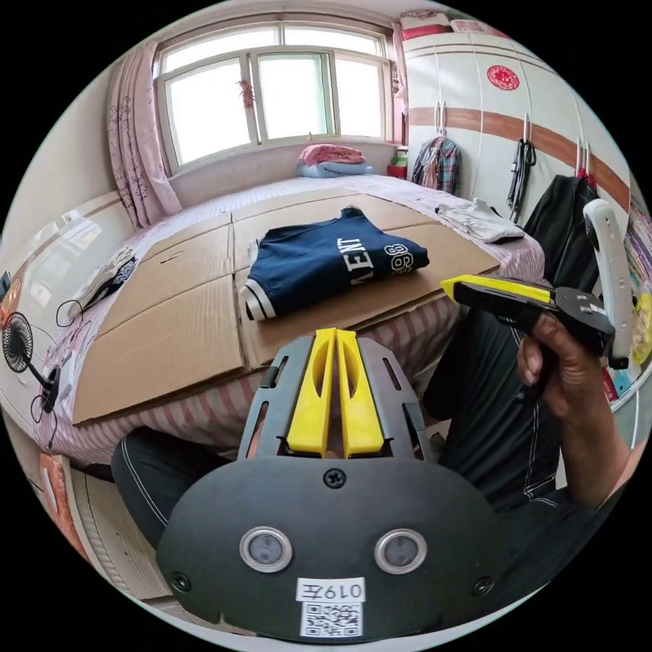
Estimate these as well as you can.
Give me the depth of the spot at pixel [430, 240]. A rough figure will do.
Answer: approximately 51 cm
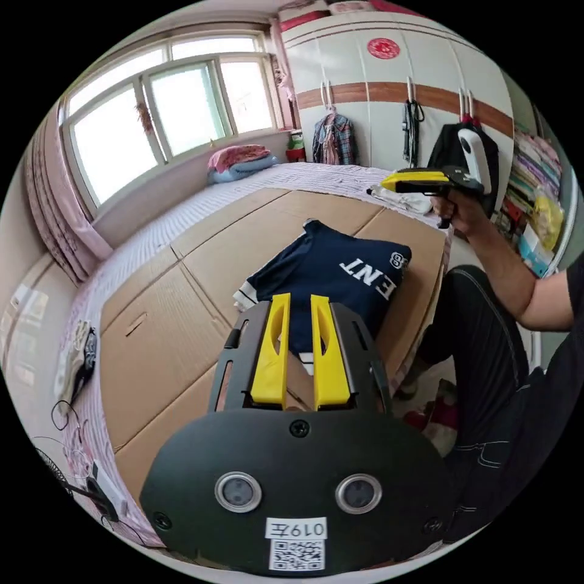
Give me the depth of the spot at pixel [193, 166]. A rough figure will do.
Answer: approximately 147 cm
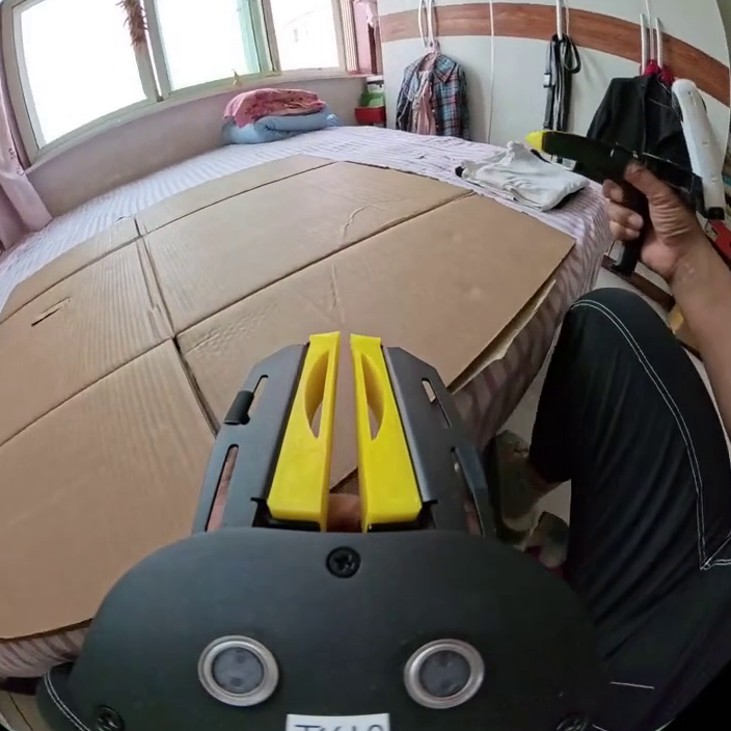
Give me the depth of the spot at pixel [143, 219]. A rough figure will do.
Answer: approximately 68 cm
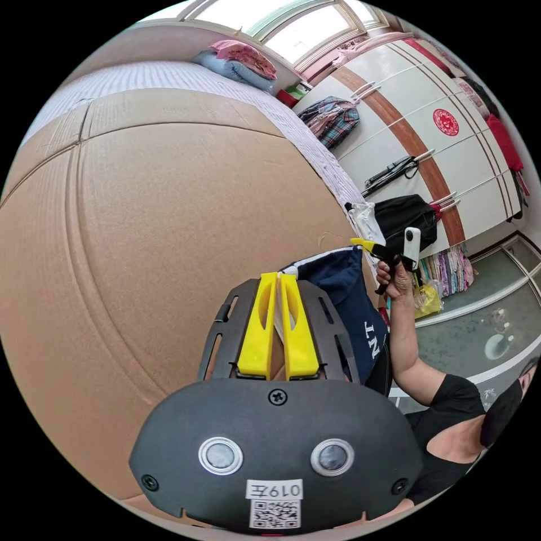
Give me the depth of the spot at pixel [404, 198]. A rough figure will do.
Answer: approximately 130 cm
